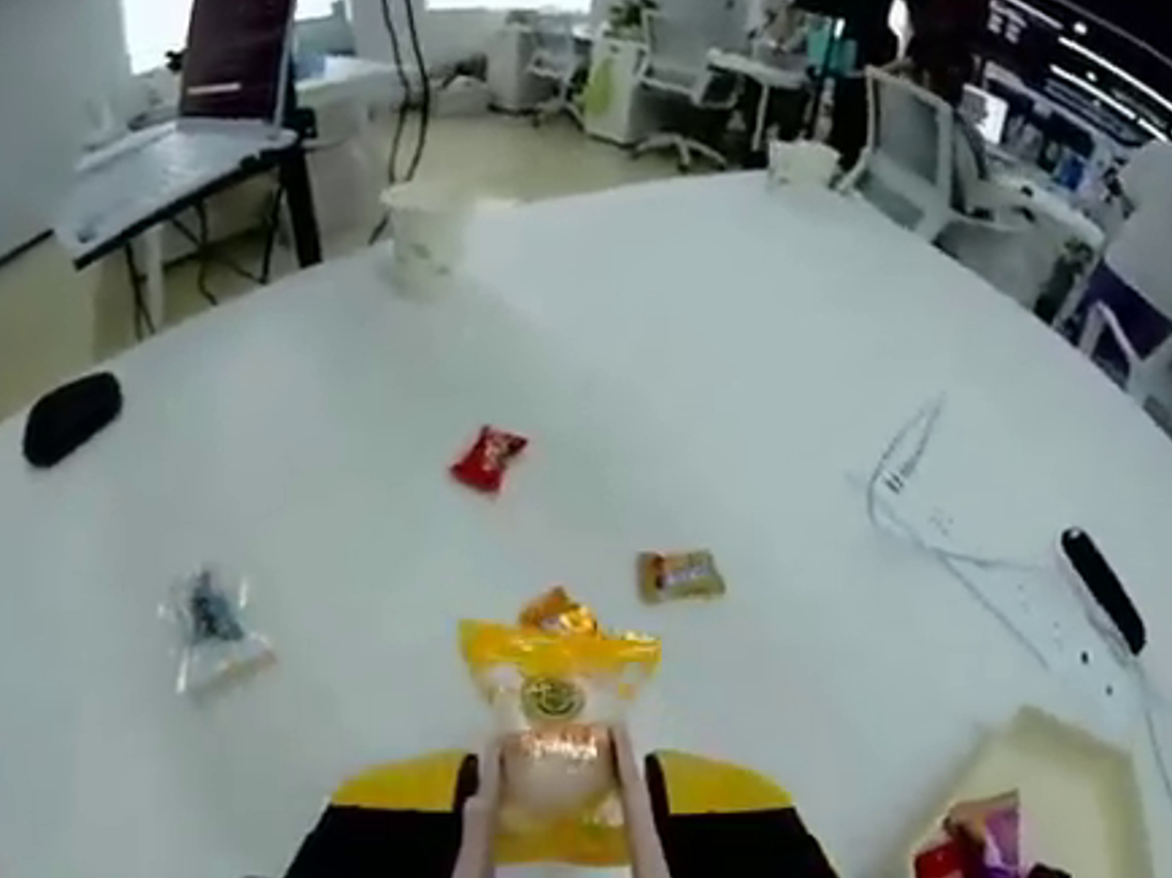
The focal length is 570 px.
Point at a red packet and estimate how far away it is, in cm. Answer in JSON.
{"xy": [487, 457], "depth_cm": 32.2}
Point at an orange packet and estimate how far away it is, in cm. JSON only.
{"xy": [554, 614], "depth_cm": 26.4}
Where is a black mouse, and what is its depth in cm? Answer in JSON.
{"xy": [71, 420], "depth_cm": 31.5}
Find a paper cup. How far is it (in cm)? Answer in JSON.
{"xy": [417, 239], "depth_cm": 41.9}
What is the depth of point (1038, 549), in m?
0.317
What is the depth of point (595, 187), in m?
2.751
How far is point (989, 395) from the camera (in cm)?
44.0
